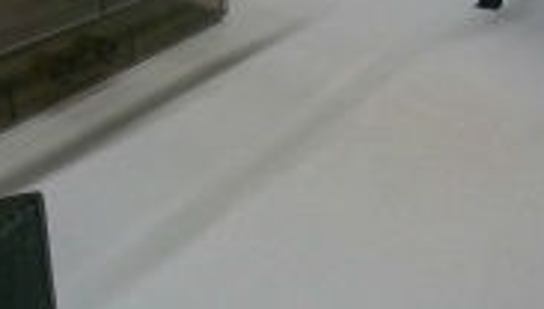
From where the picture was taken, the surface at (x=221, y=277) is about 21.1 cm away.
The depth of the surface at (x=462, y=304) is 20.3 cm.
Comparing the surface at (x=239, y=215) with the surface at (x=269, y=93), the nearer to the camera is the surface at (x=239, y=215).
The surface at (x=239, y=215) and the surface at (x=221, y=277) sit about 3.3 cm from each other.
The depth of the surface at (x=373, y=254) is 22.2 cm.
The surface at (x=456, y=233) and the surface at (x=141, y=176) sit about 12.3 cm from each other.
